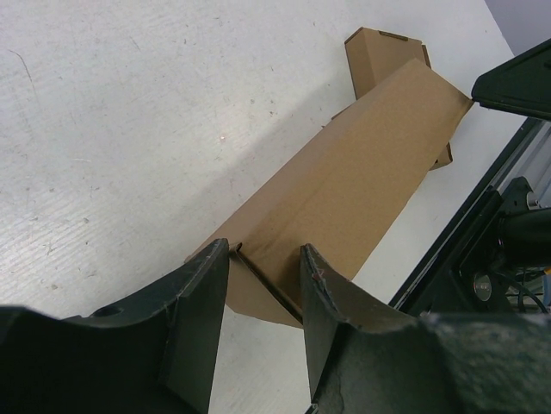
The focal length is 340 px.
- The point at [93, 122] to the point at [201, 283], how far? Use centimetres.
- 16.1 cm
- In this picture, how far from the camera is the point at [208, 94]? Use centimetres.
- 24.8 cm
- Could you check if the point at [392, 253] is closer to the camera than 17 cm?
- No
- What's the depth to the point at [269, 116]? Use centimetres.
- 27.0 cm
- depth of the point at [201, 283]
Use centimetres.
- 9.8 cm
- Is the point at [93, 122] less than 40 cm away from where the picture was taken?
- Yes
